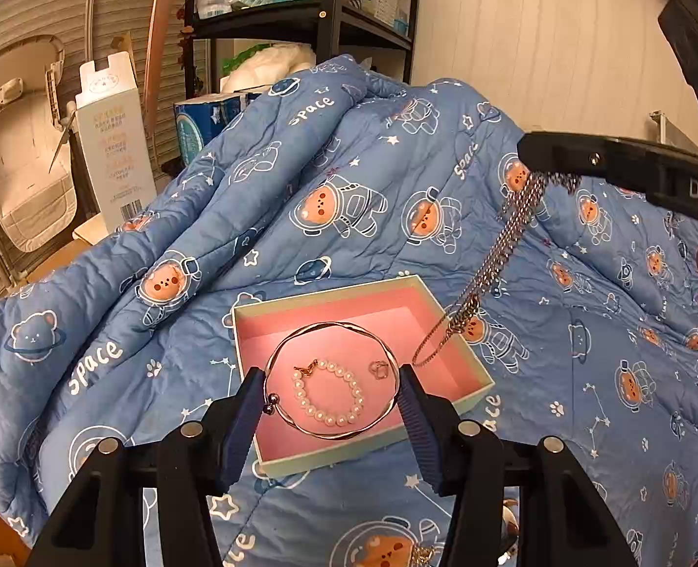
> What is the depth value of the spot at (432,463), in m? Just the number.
0.07
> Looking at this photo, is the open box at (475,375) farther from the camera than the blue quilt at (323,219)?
no
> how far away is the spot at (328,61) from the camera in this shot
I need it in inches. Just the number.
18
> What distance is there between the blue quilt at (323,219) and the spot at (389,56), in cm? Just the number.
121
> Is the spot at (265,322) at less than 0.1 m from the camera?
no
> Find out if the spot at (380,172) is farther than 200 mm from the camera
yes
